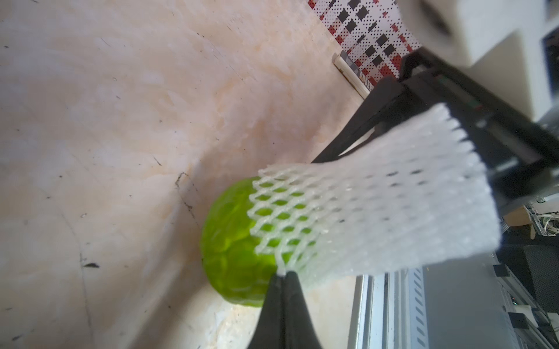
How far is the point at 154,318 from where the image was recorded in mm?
111

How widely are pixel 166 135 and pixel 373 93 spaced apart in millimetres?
157

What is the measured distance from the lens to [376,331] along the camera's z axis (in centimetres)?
20.7

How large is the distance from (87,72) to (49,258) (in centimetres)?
11.5

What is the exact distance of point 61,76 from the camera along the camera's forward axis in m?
0.127

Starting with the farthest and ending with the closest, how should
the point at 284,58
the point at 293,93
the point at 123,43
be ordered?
the point at 284,58 → the point at 293,93 → the point at 123,43

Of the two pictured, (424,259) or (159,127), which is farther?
(159,127)

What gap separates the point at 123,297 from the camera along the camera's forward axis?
0.107 meters

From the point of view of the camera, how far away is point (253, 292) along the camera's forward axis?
0.100 m

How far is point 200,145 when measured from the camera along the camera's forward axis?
0.167 metres

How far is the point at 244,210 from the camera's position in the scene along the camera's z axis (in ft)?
0.353

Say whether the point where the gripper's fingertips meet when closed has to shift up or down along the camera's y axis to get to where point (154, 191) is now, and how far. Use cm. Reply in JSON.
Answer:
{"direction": "up", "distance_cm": 3.8}

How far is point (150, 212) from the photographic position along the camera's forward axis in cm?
12.9

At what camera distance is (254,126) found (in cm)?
21.2

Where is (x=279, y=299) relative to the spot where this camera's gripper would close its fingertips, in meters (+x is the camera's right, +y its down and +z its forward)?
(-0.001, -0.005, -0.020)

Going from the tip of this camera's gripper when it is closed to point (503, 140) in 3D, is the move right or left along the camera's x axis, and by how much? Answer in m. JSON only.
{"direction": "right", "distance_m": 0.107}

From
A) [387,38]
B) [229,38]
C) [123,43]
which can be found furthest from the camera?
[387,38]

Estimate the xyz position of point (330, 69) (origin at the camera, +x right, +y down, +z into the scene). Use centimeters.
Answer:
(9.3, -19.0, 38.8)

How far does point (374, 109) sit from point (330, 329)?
0.588ft

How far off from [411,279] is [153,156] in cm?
34.1

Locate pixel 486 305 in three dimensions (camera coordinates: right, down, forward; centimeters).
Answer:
(41.8, 25.7, 40.3)

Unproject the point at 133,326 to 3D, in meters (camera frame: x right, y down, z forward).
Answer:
(-0.080, 0.078, 0.105)

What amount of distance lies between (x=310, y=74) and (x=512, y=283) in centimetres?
74.1

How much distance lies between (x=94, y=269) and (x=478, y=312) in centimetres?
57.5

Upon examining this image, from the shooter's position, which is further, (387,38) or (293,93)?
(387,38)

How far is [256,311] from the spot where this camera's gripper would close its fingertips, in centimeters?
7.0

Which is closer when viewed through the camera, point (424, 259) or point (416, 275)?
point (424, 259)
